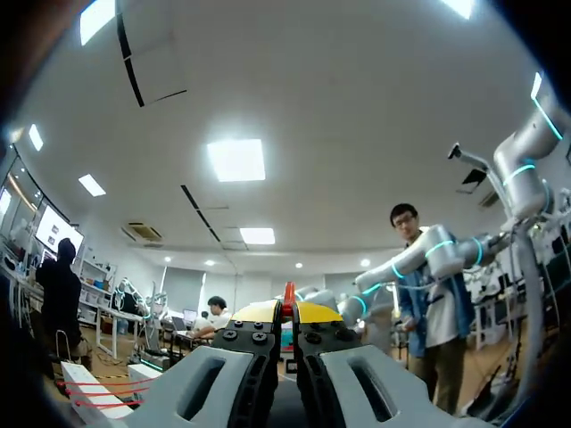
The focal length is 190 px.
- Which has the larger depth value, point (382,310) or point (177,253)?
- Point (177,253).
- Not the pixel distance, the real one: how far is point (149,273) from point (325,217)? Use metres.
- 5.56 meters.
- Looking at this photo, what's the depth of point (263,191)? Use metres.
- 2.44 meters.
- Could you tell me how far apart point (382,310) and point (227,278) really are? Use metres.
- 4.52 meters.
